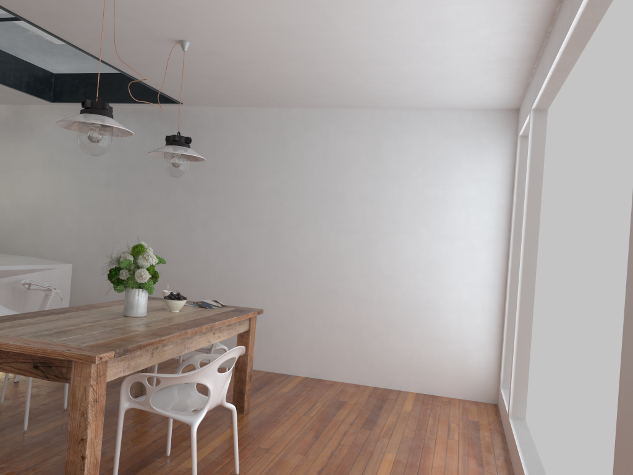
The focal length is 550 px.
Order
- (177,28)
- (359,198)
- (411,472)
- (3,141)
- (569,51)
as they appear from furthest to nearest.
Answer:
(3,141), (359,198), (177,28), (411,472), (569,51)

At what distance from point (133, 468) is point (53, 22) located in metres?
2.72

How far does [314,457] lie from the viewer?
319cm

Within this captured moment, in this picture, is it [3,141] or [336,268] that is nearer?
[336,268]

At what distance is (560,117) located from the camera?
592cm

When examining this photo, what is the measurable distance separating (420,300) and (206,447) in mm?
2347

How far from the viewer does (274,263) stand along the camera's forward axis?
5190 millimetres

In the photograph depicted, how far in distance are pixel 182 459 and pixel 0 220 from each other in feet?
14.1

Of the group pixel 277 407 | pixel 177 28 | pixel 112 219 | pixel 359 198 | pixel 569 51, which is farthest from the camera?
pixel 112 219

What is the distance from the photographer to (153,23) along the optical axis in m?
3.35

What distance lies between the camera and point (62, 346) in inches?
90.9

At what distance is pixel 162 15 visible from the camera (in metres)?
3.20

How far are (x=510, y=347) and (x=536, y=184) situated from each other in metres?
1.51

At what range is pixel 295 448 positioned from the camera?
10.8 ft

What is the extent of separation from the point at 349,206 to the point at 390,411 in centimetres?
183

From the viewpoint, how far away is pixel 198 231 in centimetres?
540

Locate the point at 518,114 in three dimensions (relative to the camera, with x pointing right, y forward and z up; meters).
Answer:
(1.72, 4.66, 1.04)

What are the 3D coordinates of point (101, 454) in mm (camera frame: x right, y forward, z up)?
(-1180, 3012, -1190)

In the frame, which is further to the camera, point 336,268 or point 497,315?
point 336,268

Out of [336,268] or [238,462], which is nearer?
[238,462]

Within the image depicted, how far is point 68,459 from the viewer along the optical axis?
2237mm

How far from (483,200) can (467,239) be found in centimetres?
36

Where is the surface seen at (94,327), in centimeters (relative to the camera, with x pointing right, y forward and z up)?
(-113, 278, -46)
